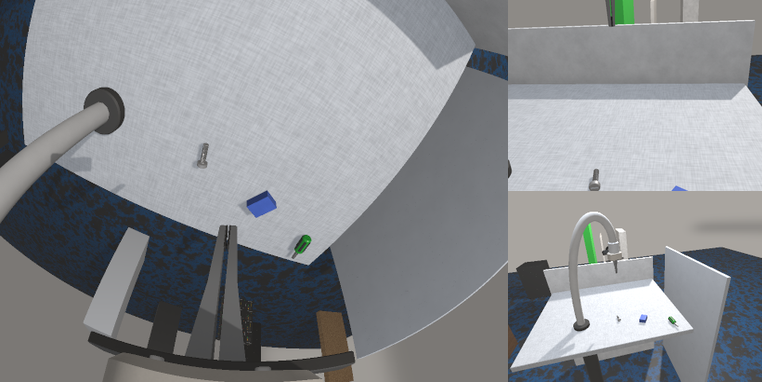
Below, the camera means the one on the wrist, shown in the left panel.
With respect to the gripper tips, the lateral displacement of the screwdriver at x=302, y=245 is 140 mm to the right.
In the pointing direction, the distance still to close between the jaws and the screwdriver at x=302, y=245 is 231 mm.
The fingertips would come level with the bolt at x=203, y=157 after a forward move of 244 mm.
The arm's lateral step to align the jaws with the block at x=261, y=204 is 37 mm to the right.
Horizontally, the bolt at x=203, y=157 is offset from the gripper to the left.
